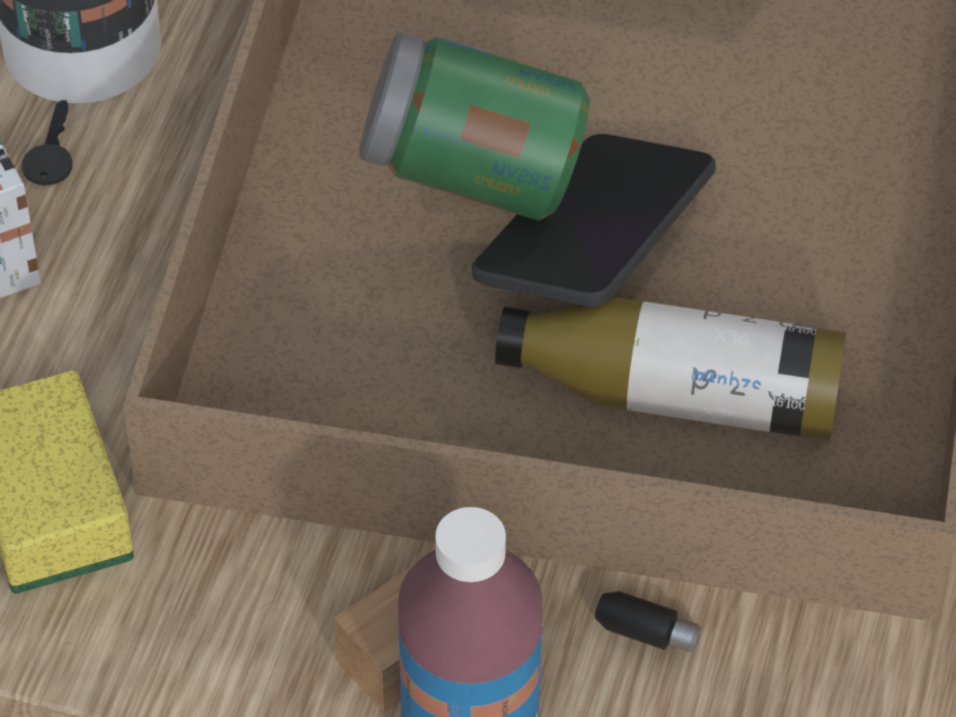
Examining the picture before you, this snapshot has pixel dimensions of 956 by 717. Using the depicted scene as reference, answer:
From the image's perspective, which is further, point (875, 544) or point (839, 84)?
point (839, 84)

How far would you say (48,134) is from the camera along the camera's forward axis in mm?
1696

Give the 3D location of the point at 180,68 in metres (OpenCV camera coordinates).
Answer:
(-0.166, -0.162, 1.730)

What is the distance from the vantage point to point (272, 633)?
150.2cm

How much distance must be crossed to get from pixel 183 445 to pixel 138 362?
46mm

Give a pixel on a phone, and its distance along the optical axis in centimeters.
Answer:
(597, 221), 160.7 centimeters

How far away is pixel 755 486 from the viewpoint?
5.094 feet

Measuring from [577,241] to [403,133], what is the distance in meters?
0.107

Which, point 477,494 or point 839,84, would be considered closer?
point 477,494

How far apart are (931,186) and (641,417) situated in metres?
0.224

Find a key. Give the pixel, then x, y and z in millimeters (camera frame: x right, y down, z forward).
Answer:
[49, 154], at (-232, -111, 1686)

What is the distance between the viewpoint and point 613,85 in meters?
1.719

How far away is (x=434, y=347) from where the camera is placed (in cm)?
160.6

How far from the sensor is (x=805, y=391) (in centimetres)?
153.1

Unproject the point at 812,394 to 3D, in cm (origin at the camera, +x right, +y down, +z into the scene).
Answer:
(16.5, 1.8, 153.1)

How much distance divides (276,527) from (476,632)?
0.715 ft

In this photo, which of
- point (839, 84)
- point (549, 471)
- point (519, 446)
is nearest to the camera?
point (549, 471)

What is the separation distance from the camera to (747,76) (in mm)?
1724

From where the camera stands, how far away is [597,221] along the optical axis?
1.607 m
